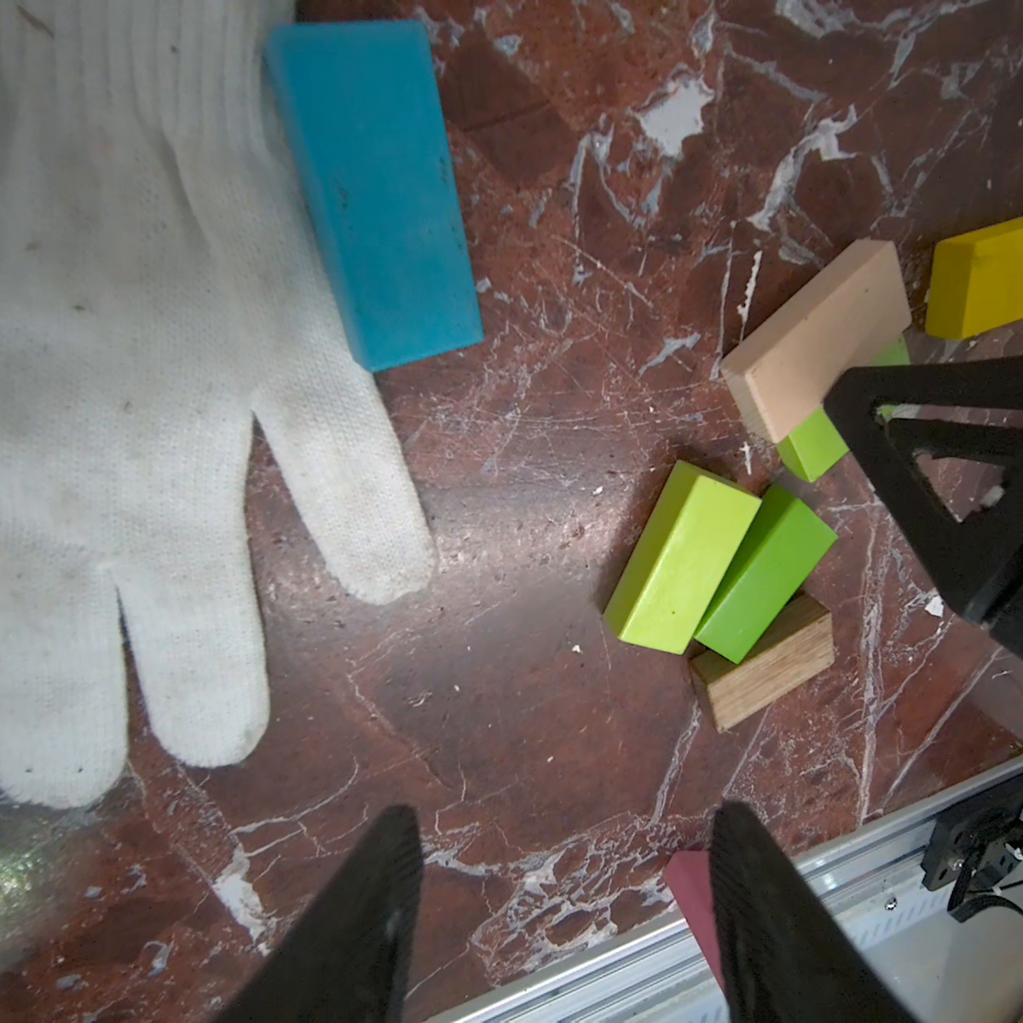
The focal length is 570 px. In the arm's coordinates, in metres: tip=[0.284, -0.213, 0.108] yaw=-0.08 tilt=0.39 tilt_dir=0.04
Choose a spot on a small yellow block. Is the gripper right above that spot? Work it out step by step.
Small yellow block: at (1009, 271)
Spot straight below the gripper: (447, 558)
Offset right in the picture ~ 0.195 m
Offset up in the picture ~ 0.074 m
Picture right, in the arm's axes = (cos(yaw), sin(yaw)) = (cos(-0.08), sin(-0.08)) = (0.997, -0.080)
Picture up, in the arm's axes = (-sin(yaw), cos(yaw)) = (0.080, 0.997)
Move = offset right * picture right + offset up * picture up = 0.195 * (0.997, -0.080) + 0.074 * (0.080, 0.997) = (0.200, 0.058) m
Target = tip + move = (0.284, -0.213) + (0.200, 0.058) = (0.484, -0.155) m
Length of the move = sqrt(0.200**2 + 0.058**2) = 0.208 m
Lined up (within 0.02 m)? 0.208 >= 0.02, so no
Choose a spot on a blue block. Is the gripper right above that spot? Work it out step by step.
Blue block: at (356, 87)
Spot straight below the gripper: (447, 558)
Offset right in the picture ~ -0.012 m
Offset up in the picture ~ 0.110 m
Picture right, in the arm's axes = (cos(yaw), sin(yaw)) = (cos(-0.08), sin(-0.08)) = (0.997, -0.080)
Picture up, in the arm's axes = (-sin(yaw), cos(yaw)) = (0.080, 0.997)
Move = offset right * picture right + offset up * picture up = -0.012 * (0.997, -0.080) + 0.110 * (0.080, 0.997) = (-0.003, 0.111) m
Target = tip + move = (0.284, -0.213) + (-0.003, 0.111) = (0.281, -0.102) m
Length of the move = sqrt((-0.003)**2 + 0.111**2) = 0.111 m
Lined up (within 0.02 m)? 0.111 >= 0.02, so no
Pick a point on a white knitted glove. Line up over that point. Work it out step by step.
White knitted glove: at (43, 296)
Spot straight below the gripper: (447, 558)
Offset right in the picture ~ -0.075 m
Offset up in the picture ~ 0.075 m
Picture right, in the arm's axes = (cos(yaw), sin(yaw)) = (cos(-0.08), sin(-0.08)) = (0.997, -0.080)
Picture up, in the arm's axes = (-sin(yaw), cos(yaw)) = (0.080, 0.997)
Move = offset right * picture right + offset up * picture up = -0.075 * (0.997, -0.080) + 0.075 * (0.080, 0.997) = (-0.069, 0.081) m
Target = tip + move = (0.284, -0.213) + (-0.069, 0.081) = (0.215, -0.132) m
Length of the move = sqrt((-0.069)**2 + 0.081**2) = 0.106 m
Lined up already (within 0.02 m)? 0.106 >= 0.02, so no
